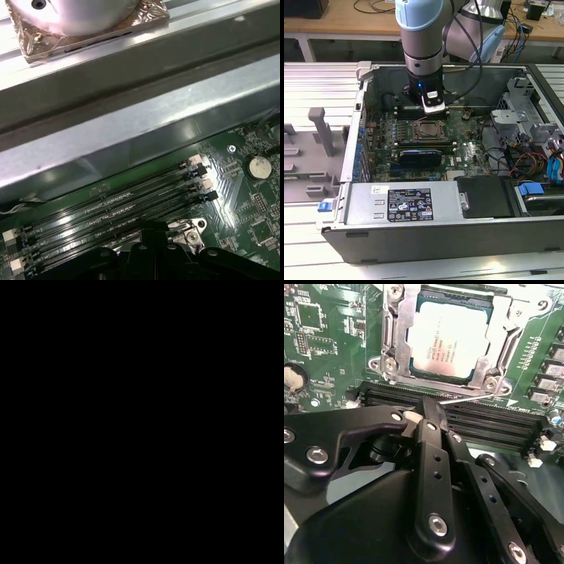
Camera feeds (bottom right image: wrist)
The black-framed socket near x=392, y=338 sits 14.9 cm from the camera.
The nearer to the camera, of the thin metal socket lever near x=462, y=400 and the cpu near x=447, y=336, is the cpu.
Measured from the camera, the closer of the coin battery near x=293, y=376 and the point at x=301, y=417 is the point at x=301, y=417.
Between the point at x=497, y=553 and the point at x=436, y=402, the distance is 10.3 cm.
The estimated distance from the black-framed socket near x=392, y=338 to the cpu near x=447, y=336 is 3.5 cm.
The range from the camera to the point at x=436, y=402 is 15.5 cm.
